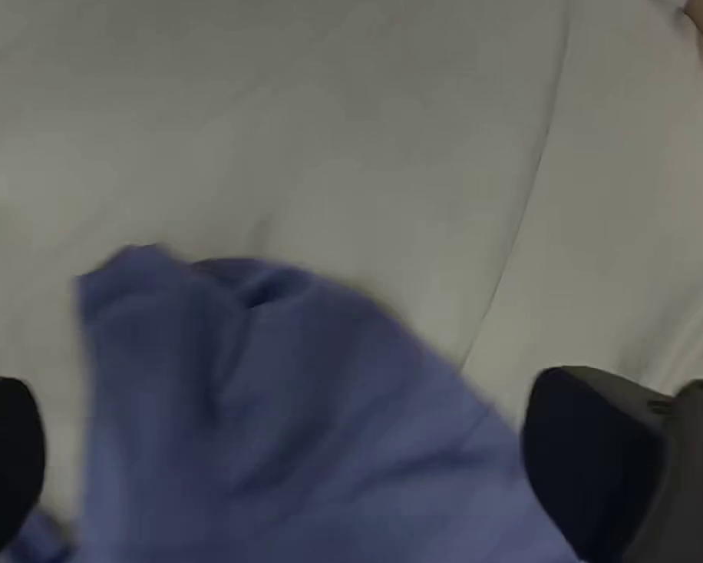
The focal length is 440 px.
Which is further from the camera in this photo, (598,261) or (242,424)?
(598,261)

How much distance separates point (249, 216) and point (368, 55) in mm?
198

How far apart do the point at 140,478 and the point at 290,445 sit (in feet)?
0.213

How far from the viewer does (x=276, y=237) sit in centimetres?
24.5

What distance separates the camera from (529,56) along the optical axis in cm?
38.1

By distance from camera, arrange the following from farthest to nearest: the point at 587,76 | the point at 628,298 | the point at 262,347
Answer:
1. the point at 587,76
2. the point at 628,298
3. the point at 262,347

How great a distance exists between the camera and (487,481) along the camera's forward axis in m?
0.176

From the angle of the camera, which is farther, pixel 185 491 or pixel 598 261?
pixel 598 261

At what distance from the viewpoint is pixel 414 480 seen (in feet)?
0.567

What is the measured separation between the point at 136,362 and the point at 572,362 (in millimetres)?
224

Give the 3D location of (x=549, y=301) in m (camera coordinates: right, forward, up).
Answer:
(0.118, 0.248, -0.016)

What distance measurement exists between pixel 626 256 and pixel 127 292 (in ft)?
1.018

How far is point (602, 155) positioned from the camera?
32.1 centimetres

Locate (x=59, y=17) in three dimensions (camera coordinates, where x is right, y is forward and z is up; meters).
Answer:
(-0.315, 0.335, 0.274)

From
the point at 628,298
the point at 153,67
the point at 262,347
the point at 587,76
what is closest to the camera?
the point at 262,347

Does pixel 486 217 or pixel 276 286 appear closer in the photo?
pixel 276 286

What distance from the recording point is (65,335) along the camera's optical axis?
19.7 cm

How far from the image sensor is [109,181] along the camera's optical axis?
24.6 cm

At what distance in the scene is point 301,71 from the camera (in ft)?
1.056

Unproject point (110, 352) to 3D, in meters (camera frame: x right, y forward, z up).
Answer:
(-0.108, 0.180, -0.037)

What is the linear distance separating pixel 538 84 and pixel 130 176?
355 mm

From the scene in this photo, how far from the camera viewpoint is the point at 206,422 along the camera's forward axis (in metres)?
0.179

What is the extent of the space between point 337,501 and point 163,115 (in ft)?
0.890
